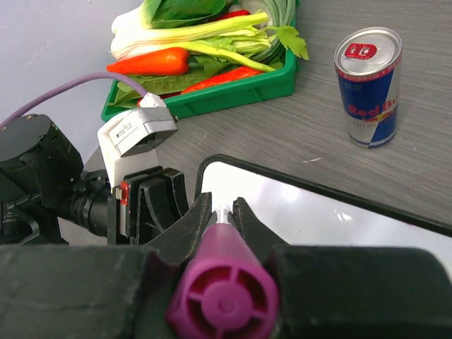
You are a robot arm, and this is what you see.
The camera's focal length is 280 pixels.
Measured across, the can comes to 4.9cm.
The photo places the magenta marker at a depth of 4.8cm.
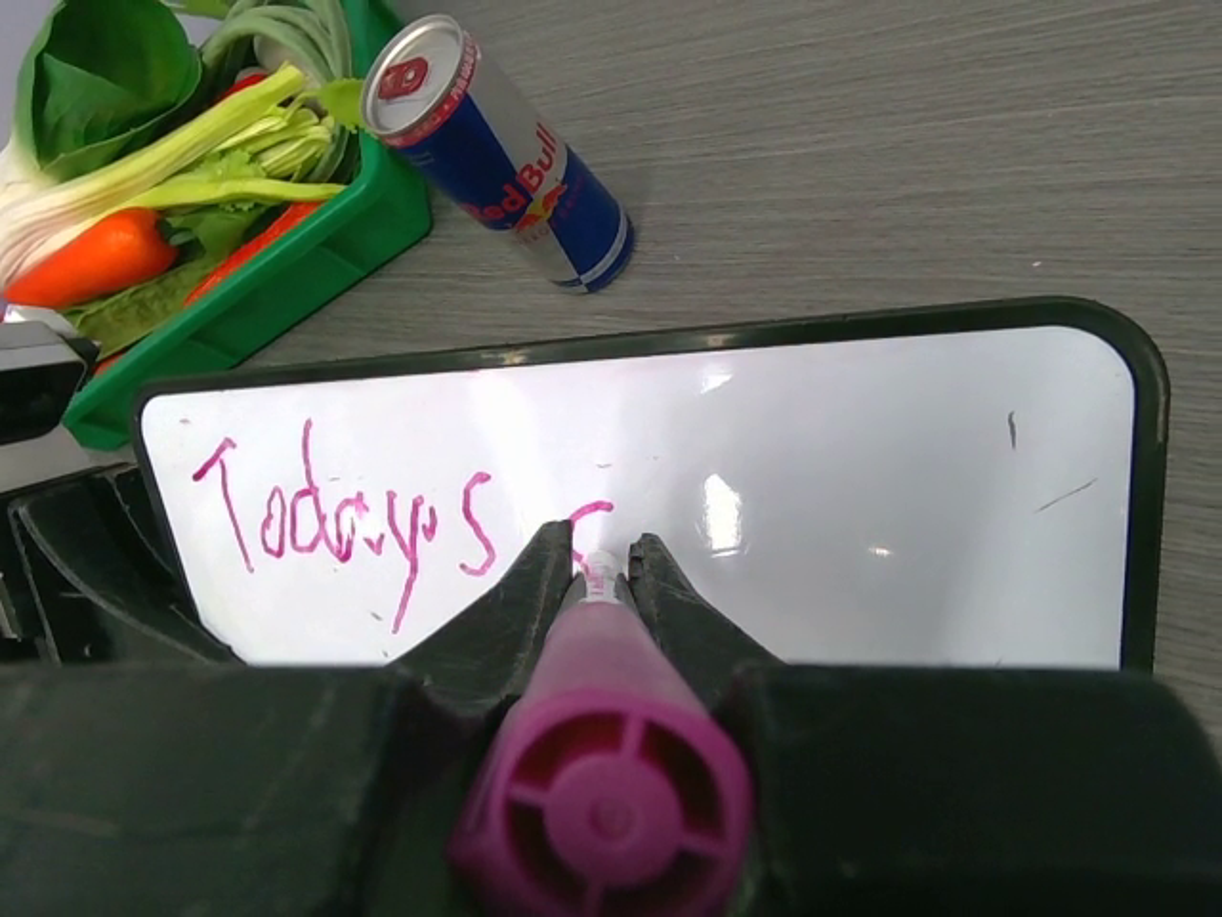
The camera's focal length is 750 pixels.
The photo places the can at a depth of 29.4cm.
